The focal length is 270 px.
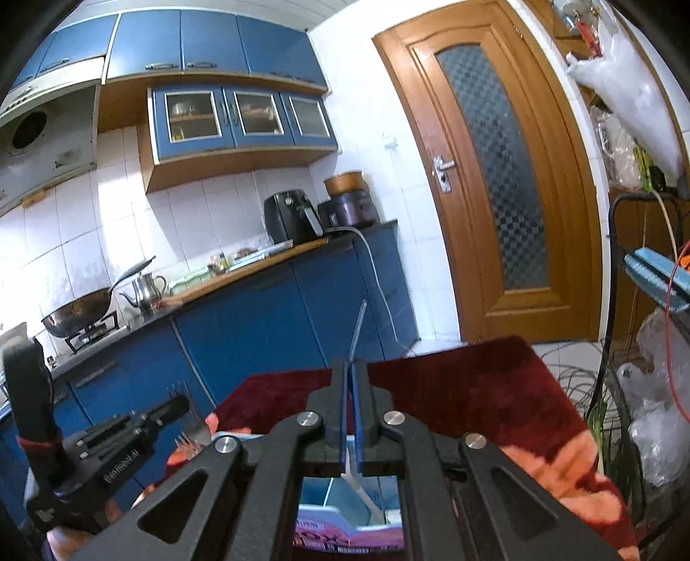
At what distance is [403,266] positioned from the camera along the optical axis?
60.78 inches

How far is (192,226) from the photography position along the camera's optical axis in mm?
1096

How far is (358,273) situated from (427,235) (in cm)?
48.5

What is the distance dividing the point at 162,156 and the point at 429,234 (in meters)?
1.34

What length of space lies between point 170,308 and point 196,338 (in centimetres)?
11.7

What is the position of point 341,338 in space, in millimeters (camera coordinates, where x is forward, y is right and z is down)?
(1131, -19, 169)

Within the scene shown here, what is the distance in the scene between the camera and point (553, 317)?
1038mm

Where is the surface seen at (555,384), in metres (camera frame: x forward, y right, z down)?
(0.253, 0.274, 0.111)

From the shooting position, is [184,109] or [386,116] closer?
[184,109]

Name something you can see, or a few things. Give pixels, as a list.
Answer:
- bin (319, 496)
- thin utensil (359, 328)

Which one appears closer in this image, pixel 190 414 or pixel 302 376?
pixel 190 414

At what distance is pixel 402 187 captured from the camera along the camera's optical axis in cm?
135.0

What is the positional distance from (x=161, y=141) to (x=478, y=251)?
58.55 inches

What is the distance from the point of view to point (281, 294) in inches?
35.52

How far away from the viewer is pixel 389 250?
4.711 feet

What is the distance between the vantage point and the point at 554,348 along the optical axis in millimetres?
1056

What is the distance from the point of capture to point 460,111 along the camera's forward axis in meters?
0.92

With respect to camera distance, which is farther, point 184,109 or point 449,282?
point 449,282
